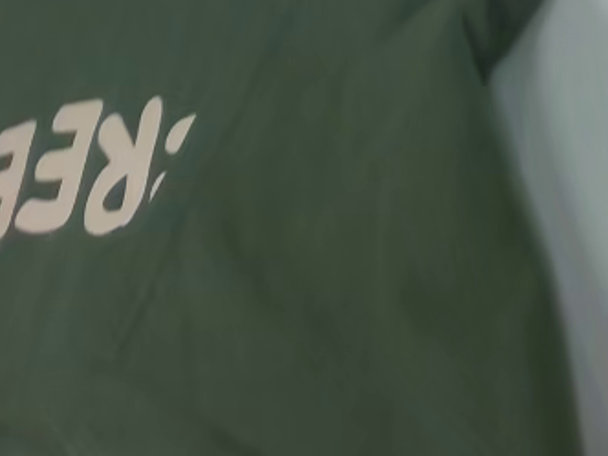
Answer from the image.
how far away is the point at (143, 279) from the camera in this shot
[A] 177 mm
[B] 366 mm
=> [B] 366 mm
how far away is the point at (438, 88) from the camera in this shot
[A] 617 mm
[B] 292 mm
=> [B] 292 mm
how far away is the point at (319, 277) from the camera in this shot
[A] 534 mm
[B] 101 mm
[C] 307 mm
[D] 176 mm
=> [C] 307 mm
